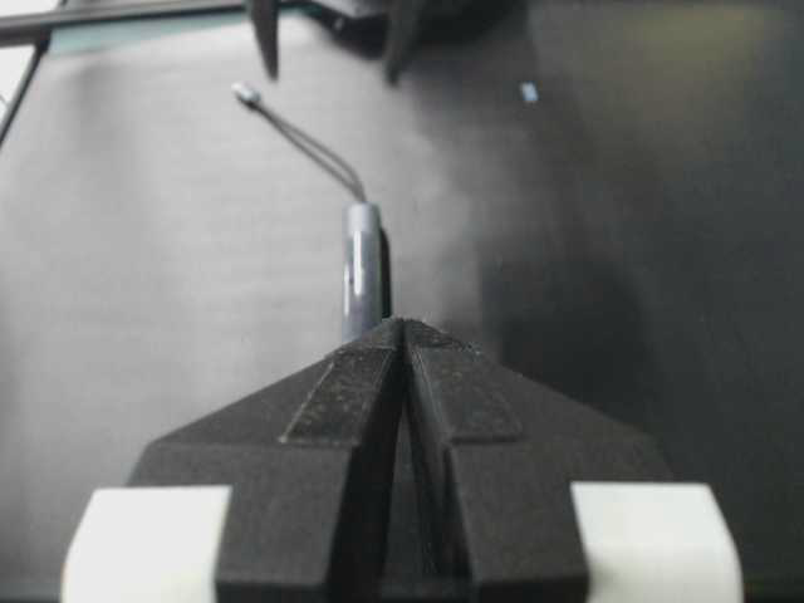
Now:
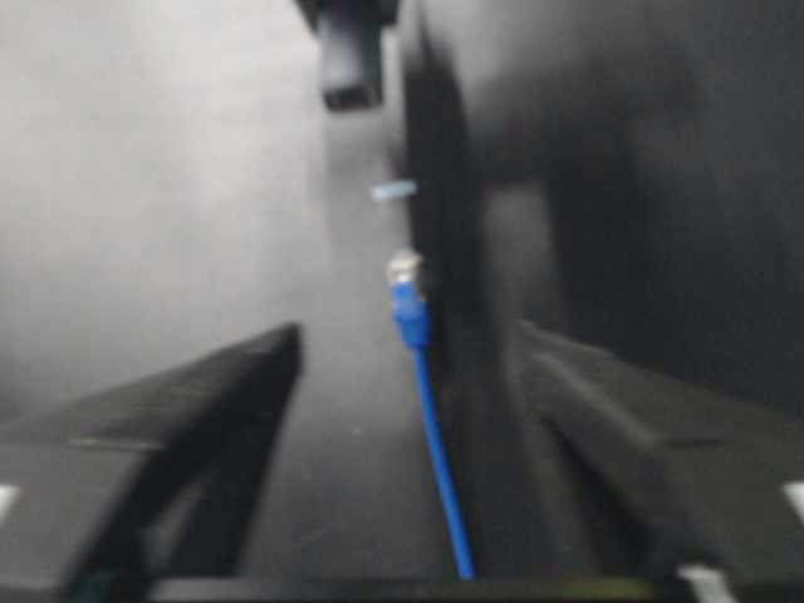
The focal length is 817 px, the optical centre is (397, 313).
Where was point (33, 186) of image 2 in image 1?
[53, 365]
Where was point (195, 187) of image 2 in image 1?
[188, 382]
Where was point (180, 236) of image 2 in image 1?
[170, 420]
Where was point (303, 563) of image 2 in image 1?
out of view
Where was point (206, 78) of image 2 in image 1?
[209, 298]
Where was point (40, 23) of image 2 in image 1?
[78, 236]
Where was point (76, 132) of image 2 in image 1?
[95, 326]
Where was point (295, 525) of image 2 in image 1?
out of view
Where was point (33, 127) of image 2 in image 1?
[60, 318]
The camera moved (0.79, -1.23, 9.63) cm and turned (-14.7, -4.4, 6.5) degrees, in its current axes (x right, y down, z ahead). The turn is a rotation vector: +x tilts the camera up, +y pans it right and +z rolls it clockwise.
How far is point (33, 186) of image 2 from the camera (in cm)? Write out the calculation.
Same point in image 1: (53, 365)
Lens distortion: small
With the camera's turn undone = (53, 365) rotated by (14.7, 4.4, -6.5) degrees = (118, 190)
Disparity in x = 118 - 33 = 85 px
Pixels from centre = 118 - 397 = -279 px
Depth = (focal length * move right - pixels from centre * move ahead) / disparity = (817 * 0.79 - (-279) * 9.63) / 85 = (645.43 - (-2686.77)) / 85 = 3332.2 / 85 = 39.2 cm
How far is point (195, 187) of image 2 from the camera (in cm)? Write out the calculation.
Same point in image 1: (188, 382)
Lens distortion: small
With the camera's turn undone = (188, 382) rotated by (14.7, 4.4, -6.5) degrees = (250, 191)
Disparity in x = 250 - 195 = 55 px
Pixels from centre = 250 - 397 = -147 px
Depth = (focal length * move right - pixels from centre * move ahead) / disparity = (817 * 0.79 - (-147) * 9.63) / 55 = (645.43 - (-1415.61)) / 55 = 2061.04 / 55 = 37.5 cm
